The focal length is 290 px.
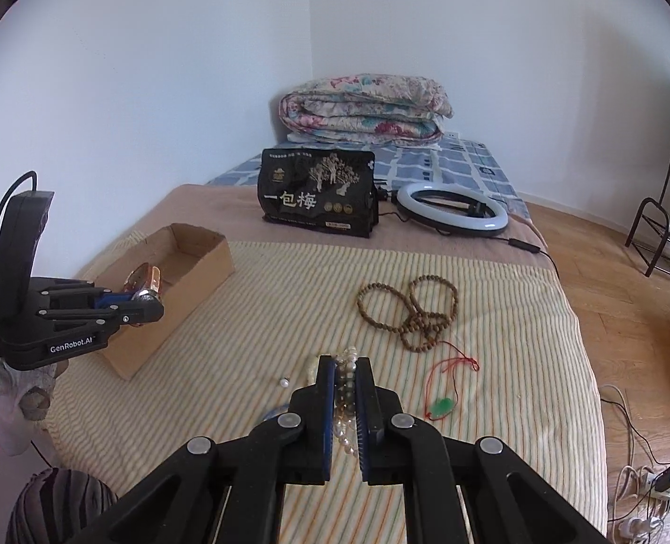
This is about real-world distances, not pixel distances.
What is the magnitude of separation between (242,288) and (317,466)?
1.241 ft

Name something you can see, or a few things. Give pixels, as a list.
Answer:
- pearl necklace (344, 414)

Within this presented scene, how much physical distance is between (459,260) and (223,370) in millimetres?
382

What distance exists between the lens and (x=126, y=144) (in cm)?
56.3

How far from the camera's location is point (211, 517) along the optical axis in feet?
0.16

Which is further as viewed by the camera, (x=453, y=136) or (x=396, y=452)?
(x=453, y=136)

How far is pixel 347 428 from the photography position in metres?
0.11

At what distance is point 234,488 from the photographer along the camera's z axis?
0.05 meters

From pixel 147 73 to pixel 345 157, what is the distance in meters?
0.64

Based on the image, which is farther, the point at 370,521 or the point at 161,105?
the point at 161,105

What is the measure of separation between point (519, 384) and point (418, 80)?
1.15 m

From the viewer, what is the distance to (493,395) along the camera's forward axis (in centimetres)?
26.0

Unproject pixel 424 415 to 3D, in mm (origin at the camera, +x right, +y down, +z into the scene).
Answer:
(88, 140, 252)

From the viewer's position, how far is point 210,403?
0.27 m

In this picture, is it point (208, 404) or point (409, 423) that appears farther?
point (208, 404)

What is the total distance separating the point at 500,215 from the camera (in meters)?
0.53

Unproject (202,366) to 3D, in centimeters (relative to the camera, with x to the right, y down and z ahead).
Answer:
(-15.7, 11.0, 30.5)

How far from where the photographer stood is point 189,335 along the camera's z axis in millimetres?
343
